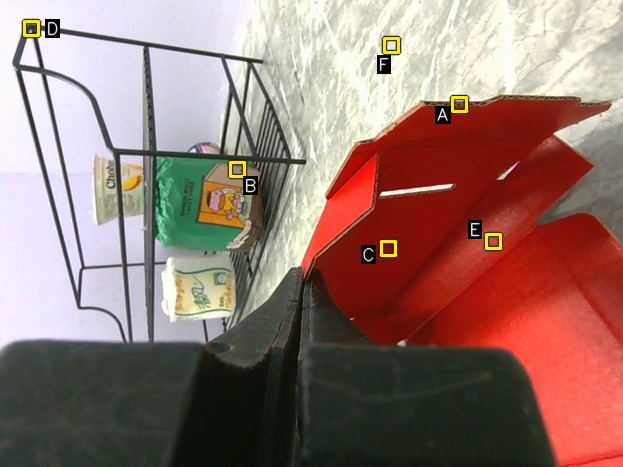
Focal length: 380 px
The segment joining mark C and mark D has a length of 17.5 inches.
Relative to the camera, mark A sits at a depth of 3.7 inches.
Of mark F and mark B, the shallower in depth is mark F.
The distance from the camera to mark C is 6.4 inches.
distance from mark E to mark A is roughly 3.7 inches
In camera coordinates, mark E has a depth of 6.6 inches.
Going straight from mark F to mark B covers 9.8 inches.
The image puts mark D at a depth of 15.1 inches.
